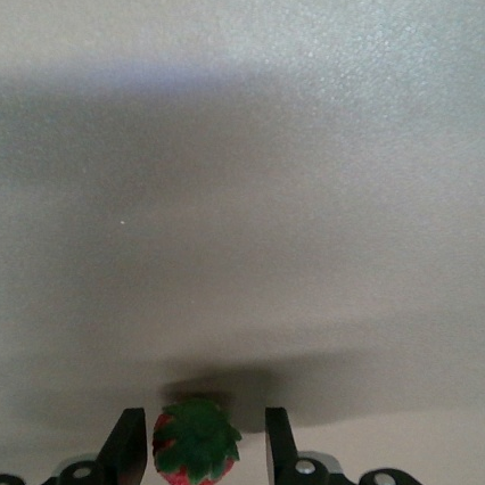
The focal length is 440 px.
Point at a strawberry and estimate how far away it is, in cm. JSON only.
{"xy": [195, 447], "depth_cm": 14.2}
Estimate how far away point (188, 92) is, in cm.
12.5
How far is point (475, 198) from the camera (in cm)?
13.7
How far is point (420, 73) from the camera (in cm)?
12.3
